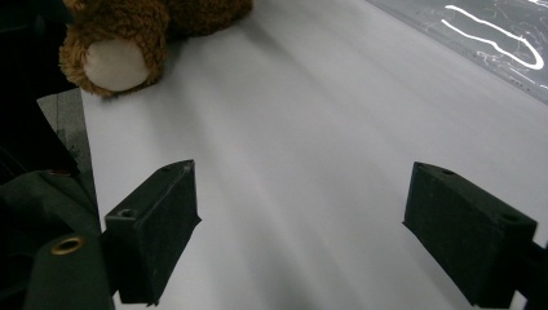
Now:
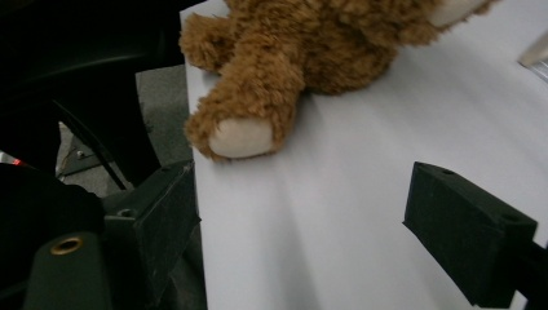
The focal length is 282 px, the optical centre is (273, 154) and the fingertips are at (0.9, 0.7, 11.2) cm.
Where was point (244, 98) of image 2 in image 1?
[103, 19]
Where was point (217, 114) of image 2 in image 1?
[83, 38]
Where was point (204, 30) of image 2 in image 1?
out of view
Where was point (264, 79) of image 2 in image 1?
[120, 4]
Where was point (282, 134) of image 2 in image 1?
[153, 58]
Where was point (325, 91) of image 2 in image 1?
[197, 30]
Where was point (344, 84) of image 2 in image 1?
[209, 20]
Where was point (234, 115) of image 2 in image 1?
[98, 36]
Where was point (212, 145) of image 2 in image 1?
[88, 74]
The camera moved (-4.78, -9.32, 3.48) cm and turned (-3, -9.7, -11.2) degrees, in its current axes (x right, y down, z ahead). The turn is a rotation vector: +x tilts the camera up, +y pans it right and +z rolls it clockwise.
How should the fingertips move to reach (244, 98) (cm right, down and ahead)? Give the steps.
Same point in image 1: (103, 19)
Lens distortion: small
Corrected for the turn = (103, 19) rotated by (3, 9.7, 11.2) degrees = (187, -14)
Parallax in y = -14 - 98 = -112 px
Pixels from centre = -14 - 154 = -168 px
Depth = (focal length × move down - pixels from centre × move ahead) / parallax = (282 × (-9.32) - (-168) × 3.48) / (-112) = (-2628.24 - (-584.64)) / (-112) = -2043.6 / (-112) = 18.2 cm
Right of the camera = (x - centre x) × depth / focal length = (244 - 273) × 18.2 / 282 = -1.9 cm
Down from the camera = (y - centre y) × depth / focal length = (98 - 154) × 18.2 / 282 = -3.6 cm
From the fingertips = (right, down, depth) - fingertips = (-1.9, -3.6, 18.2) - (0.9, 0.7, 11.2) = (-2.8, -4.3, 7.0) cm
Between the fingers? no
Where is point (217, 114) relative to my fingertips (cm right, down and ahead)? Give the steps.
Same point in image 1: (83, 38)
Lens distortion: small
Corrected for the turn = (83, 38) rotated by (3, 9.7, 11.2) degrees = (167, 3)
Parallax in y = 3 - 114 = -111 px
Pixels from centre = 3 - 154 = -151 px
Depth = (focal length × move down - pixels from centre × move ahead) / parallax = (282 × (-9.32) - (-151) × 3.48) / (-111) = (-2628.24 - (-525.48)) / (-111) = -2102.76 / (-111) = 18.9 cm
Right of the camera = (x - centre x) × depth / focal length = (217 - 273) × 18.9 / 282 = -3.8 cm
Down from the camera = (y - centre y) × depth / focal length = (114 - 154) × 18.9 / 282 = -2.7 cm
From the fingertips = (right, down, depth) - fingertips = (-3.8, -2.7, 18.9) - (0.9, 0.7, 11.2) = (-4.7, -3.4, 7.7) cm
Between the fingers? no
